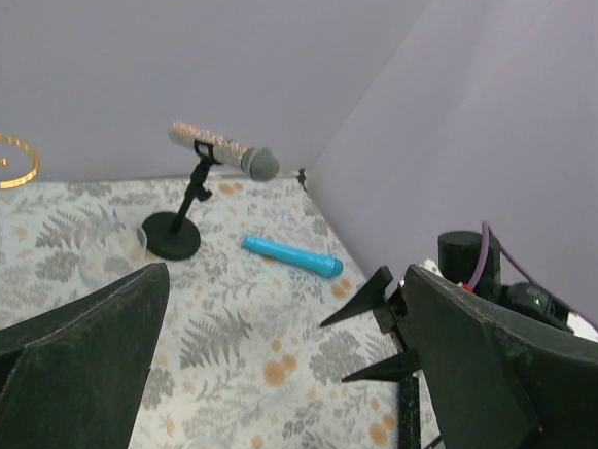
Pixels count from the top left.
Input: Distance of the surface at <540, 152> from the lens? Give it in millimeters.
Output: 736 millimeters.
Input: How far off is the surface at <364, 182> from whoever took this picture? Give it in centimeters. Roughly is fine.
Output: 106 centimeters.
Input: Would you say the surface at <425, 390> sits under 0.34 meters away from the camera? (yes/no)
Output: No.
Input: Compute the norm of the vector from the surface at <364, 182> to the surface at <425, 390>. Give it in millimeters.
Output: 511 millimeters.
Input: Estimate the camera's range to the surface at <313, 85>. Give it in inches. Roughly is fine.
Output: 36 inches.
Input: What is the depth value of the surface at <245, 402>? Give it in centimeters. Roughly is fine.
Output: 64 centimeters.
